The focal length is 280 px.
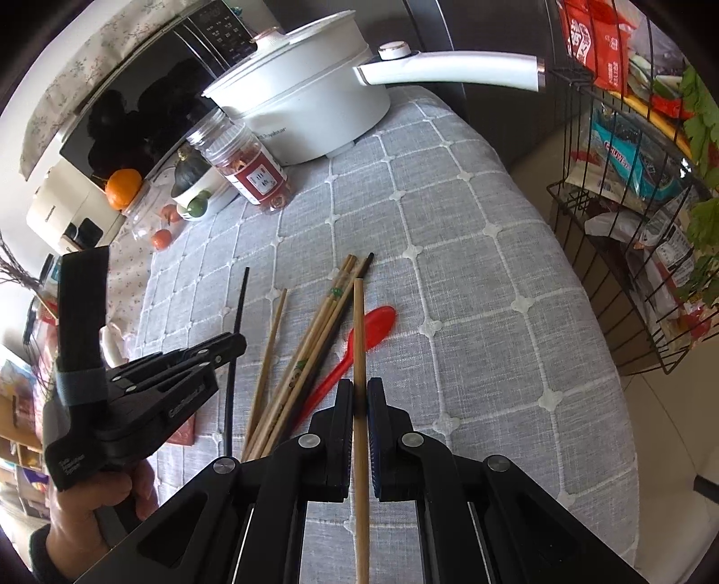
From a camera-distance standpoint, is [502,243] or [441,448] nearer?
[441,448]

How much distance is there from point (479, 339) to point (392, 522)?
0.142 meters

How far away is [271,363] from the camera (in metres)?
0.243

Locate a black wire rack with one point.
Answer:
[638, 202]

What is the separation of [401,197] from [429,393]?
0.608ft

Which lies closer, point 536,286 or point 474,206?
point 536,286

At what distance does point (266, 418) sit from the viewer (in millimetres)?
216

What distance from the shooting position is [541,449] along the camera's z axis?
0.132 metres

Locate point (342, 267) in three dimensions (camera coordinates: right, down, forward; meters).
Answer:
(-0.017, -0.043, 0.246)

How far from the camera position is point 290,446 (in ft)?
0.250

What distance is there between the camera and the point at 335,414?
0.095 meters

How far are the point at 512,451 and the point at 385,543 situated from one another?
10.7cm

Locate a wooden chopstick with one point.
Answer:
[358,333]

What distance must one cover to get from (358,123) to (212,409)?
0.380m

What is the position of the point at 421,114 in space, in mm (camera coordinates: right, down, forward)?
(82, -278, 300)

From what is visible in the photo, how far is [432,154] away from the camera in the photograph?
0.868ft

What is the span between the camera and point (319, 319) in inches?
8.96

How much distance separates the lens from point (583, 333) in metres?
0.148

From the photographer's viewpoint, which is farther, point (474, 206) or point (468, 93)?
point (468, 93)
